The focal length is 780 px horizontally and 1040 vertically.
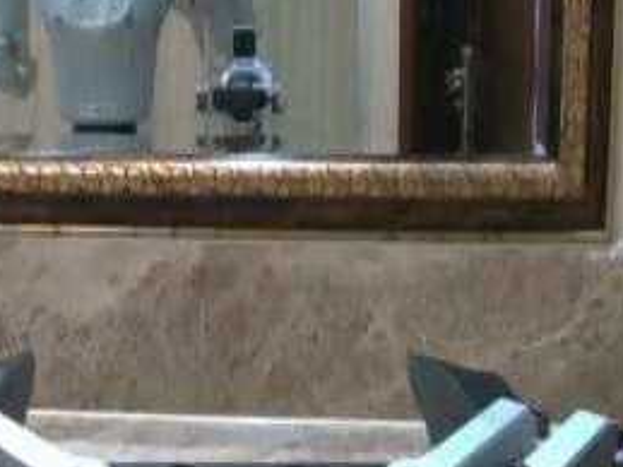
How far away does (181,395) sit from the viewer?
71.5 cm

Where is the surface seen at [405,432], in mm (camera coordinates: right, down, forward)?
(75, 126, 715)

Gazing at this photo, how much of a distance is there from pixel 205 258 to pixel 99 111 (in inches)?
33.12

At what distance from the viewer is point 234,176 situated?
0.674m

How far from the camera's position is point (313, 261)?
2.329 ft

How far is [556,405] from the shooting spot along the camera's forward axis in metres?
0.741

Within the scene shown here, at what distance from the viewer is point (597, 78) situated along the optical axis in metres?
0.706

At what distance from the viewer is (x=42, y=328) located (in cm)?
69.5

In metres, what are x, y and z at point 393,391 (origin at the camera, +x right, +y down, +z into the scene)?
(0.067, 0.102, 0.728)

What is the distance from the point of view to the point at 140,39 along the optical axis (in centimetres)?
144.3

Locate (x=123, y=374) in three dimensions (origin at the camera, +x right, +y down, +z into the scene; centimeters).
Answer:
(-17.4, 9.6, 70.8)

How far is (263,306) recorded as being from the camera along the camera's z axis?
0.711 meters

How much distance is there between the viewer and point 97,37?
4.598ft
